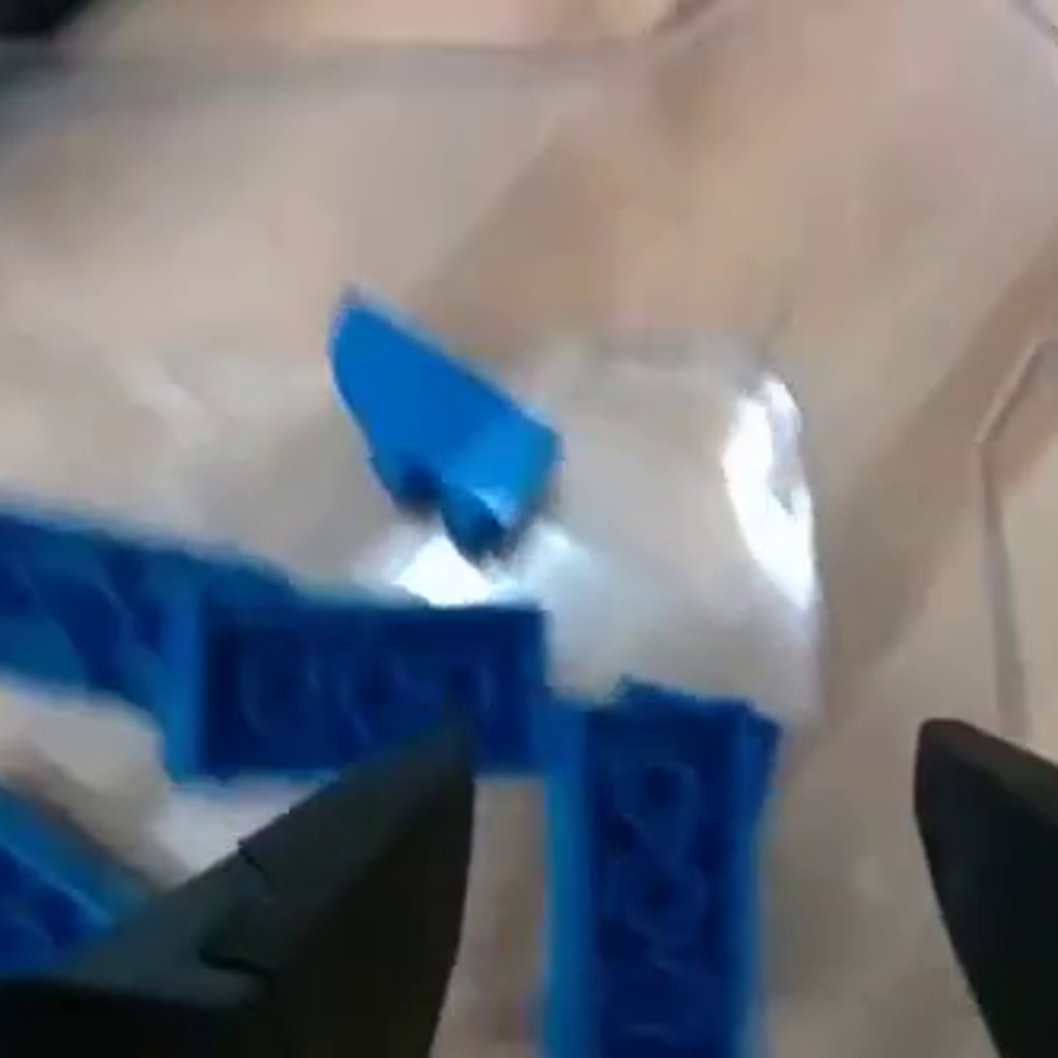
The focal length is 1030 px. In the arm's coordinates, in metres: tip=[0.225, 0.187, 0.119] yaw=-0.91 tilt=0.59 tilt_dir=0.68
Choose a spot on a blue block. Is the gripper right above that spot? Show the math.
Blue block: at (652, 757)
Spot straight below the gripper: (672, 788)
Error right in the picture ≈ -0.004 m
Error up in the picture ≈ 0.005 m
Picture right, in the arm's axes = (cos(yaw), sin(yaw)) = (cos(-0.91), sin(-0.91)) = (0.614, -0.790)
Picture up, in the arm's axes = (-sin(yaw), cos(yaw)) = (0.790, 0.614)
Move = error right × picture right + error up × picture up = -0.004 × (0.614, -0.790) + 0.005 × (0.790, 0.614) = (0.001, 0.006) m
Target = tip + move = (0.225, 0.187) + (0.001, 0.006) = (0.226, 0.193) m
Distance to move = √(0.001² + 0.006²) = 0.006 m
Lined up (within 0.02 m)? 0.006 < 0.02, so yes
